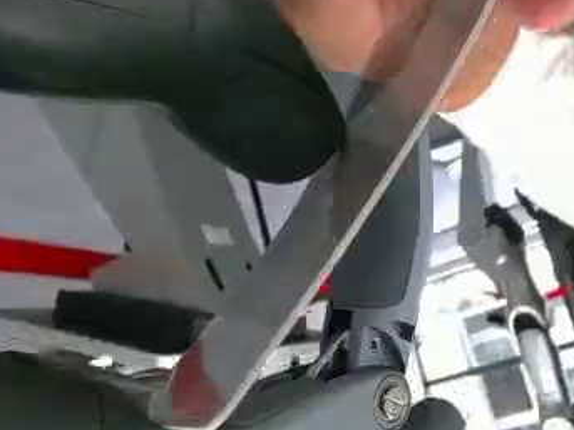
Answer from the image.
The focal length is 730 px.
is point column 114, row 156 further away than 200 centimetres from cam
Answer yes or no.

no

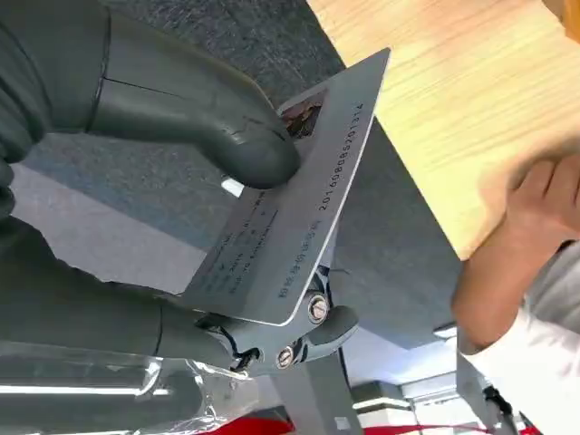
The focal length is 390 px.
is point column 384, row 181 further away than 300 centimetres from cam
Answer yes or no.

no

